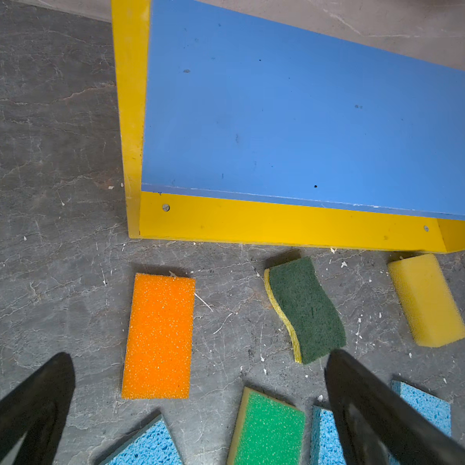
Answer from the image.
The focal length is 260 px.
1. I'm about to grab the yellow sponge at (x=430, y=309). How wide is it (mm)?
69 mm.
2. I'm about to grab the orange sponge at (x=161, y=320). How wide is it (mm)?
67 mm.
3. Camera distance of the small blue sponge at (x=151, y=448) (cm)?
25.2 cm.
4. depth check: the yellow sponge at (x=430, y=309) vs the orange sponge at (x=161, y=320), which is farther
The yellow sponge.
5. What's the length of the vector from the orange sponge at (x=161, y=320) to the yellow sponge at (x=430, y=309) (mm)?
369 mm.
